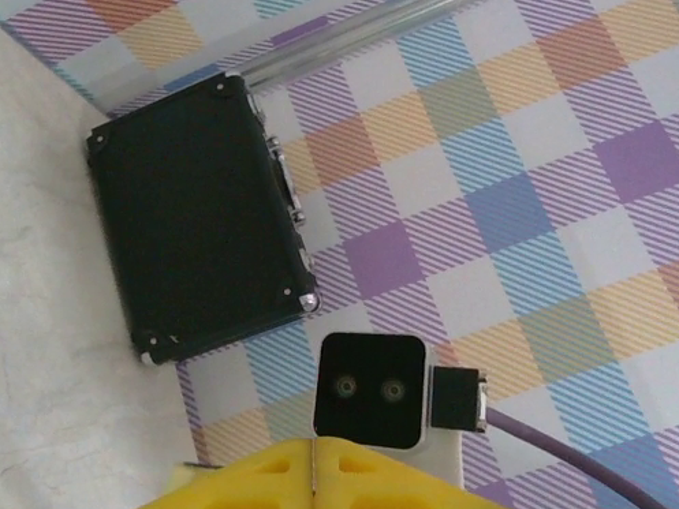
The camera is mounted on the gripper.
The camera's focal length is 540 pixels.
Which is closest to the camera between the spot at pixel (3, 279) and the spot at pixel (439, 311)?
the spot at pixel (3, 279)
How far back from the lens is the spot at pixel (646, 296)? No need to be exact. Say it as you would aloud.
sixty-seven centimetres
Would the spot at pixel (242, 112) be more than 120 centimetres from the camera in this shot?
nope
